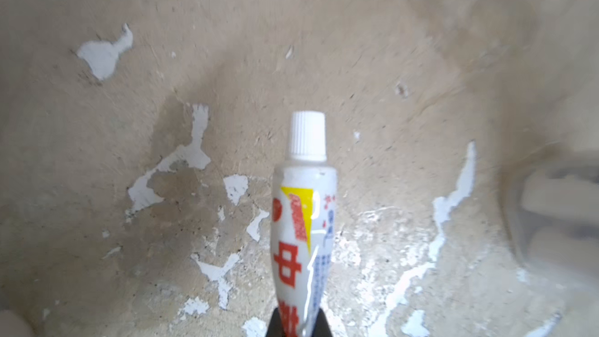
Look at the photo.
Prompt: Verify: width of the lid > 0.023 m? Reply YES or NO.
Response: NO

